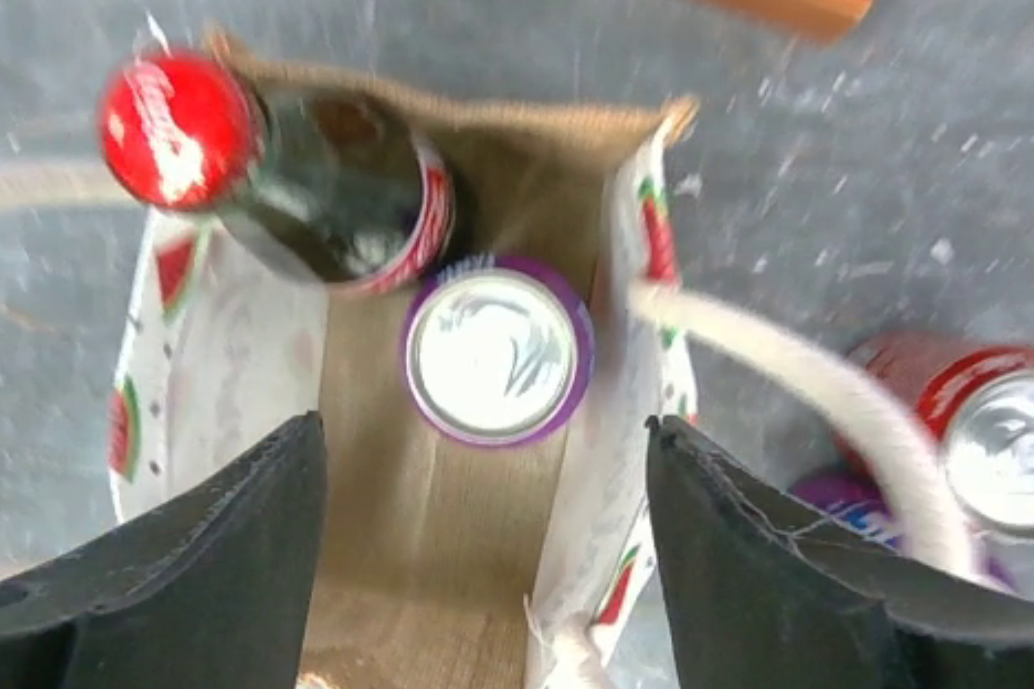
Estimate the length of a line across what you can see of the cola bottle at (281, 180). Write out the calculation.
Actual size ≈ 4.3 cm
Opposite edges: (261, 260), (305, 89)
Size in the image = sqrt((305 - 261)^2 + (260 - 89)^2) = 177 px
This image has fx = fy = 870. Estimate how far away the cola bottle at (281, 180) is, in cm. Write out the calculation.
Distance = focal length * actual size / size in the image = 870 * 4.3 / 177 = 21.1 cm
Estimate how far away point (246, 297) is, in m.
0.313
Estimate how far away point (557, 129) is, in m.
0.250
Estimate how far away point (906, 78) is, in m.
0.363
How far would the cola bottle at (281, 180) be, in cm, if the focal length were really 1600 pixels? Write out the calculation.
Distance = focal length * actual size / size in the image = 1600 * 4.3 / 177 = 38.9 cm
